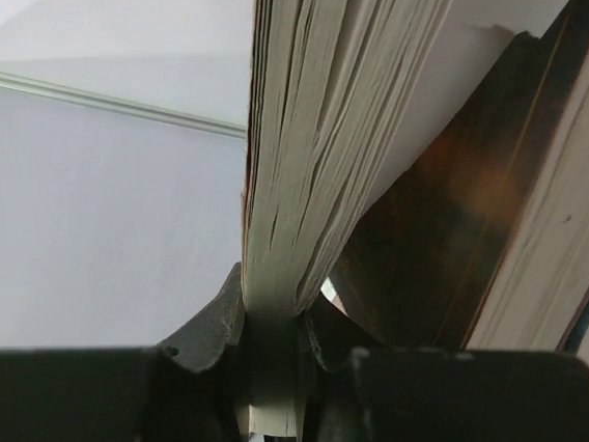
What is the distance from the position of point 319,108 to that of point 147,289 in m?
1.043

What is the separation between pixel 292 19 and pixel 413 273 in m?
0.079

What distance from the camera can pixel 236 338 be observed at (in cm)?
8.0

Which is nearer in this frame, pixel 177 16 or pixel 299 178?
pixel 299 178

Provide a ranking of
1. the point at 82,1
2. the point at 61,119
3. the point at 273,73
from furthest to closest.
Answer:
the point at 61,119 > the point at 82,1 > the point at 273,73

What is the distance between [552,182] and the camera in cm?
8.6

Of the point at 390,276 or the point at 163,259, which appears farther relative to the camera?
the point at 163,259

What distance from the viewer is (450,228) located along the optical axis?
10.8cm

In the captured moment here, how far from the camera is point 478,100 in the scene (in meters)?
0.102

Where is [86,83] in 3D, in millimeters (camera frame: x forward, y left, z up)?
(879, 466, 308)

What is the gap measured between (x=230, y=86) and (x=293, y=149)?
792 mm

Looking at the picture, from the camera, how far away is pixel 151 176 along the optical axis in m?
1.026

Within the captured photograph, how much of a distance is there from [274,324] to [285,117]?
5.1 cm

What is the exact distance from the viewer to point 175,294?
105.1 centimetres

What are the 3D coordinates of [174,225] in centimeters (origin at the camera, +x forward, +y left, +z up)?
(104.9, 31.4, -1.2)

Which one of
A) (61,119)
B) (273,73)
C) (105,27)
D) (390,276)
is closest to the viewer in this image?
(273,73)

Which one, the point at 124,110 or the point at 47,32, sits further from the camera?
the point at 124,110

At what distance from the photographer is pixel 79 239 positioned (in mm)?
966

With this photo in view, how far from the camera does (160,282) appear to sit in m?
1.037

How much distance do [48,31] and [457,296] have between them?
0.797 meters

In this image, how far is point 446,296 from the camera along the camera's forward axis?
106mm

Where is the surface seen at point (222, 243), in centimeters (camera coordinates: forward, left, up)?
(109.7, 19.6, -6.0)
